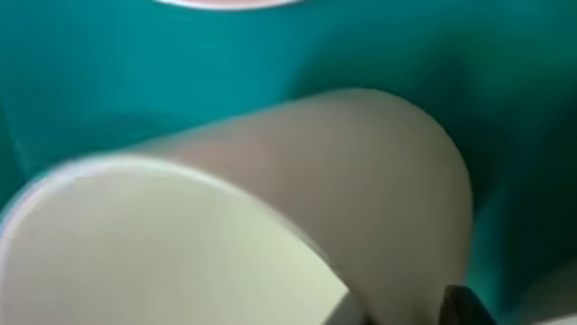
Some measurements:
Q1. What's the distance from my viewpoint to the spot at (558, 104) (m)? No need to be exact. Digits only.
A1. 0.14

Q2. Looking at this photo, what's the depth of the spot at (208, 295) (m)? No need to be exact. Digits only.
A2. 0.15

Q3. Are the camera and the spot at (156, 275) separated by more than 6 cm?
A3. Yes.

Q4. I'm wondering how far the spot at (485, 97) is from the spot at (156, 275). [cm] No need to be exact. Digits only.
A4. 9

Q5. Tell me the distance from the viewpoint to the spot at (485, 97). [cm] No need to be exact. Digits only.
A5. 15

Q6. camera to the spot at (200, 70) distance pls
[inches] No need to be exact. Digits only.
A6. 8

